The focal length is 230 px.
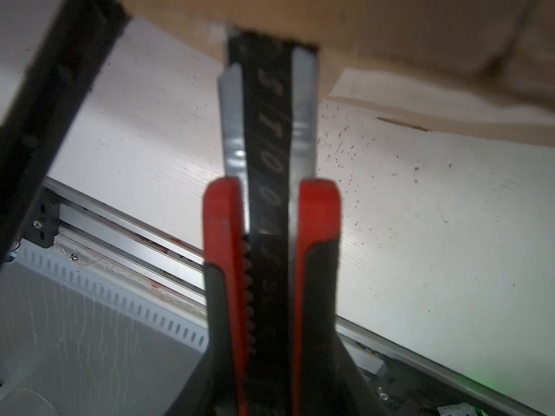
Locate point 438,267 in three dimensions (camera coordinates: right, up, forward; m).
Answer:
(0.151, -0.052, 0.220)

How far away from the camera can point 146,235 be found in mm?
267

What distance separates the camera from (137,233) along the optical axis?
0.27m

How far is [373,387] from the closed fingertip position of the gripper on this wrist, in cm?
24.9

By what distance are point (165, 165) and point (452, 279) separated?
0.972 ft

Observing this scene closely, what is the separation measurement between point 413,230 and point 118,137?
0.30 meters

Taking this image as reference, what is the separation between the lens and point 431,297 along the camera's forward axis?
0.759ft

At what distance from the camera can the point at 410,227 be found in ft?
0.70

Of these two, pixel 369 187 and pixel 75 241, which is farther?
pixel 75 241

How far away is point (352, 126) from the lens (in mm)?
194

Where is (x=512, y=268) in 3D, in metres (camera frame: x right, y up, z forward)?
(0.210, -0.051, 0.209)

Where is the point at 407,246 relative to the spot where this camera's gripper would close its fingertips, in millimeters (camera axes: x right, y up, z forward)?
(122, 16, 124)

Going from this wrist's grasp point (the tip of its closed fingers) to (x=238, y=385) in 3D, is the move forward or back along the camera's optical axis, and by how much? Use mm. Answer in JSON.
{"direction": "back", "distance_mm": 37}

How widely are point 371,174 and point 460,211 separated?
0.08 metres

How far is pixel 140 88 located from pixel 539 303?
410mm

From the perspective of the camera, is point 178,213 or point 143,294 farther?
point 143,294

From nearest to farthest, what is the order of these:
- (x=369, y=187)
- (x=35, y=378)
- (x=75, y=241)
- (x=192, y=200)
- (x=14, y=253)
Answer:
(x=369, y=187) → (x=192, y=200) → (x=75, y=241) → (x=14, y=253) → (x=35, y=378)

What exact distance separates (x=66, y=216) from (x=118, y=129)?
0.13m

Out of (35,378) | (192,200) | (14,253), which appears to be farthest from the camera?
(35,378)

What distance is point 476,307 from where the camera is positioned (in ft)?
0.74

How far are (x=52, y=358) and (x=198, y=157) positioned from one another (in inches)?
16.22

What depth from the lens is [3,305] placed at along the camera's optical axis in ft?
1.14

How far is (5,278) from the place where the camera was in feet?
1.07

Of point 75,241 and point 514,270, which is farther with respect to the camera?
point 75,241

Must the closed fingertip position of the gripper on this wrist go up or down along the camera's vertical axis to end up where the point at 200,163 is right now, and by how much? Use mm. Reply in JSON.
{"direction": "up", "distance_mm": 90}

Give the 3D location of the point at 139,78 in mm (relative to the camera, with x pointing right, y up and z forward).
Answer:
(-125, 110, 210)

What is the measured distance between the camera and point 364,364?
272 millimetres
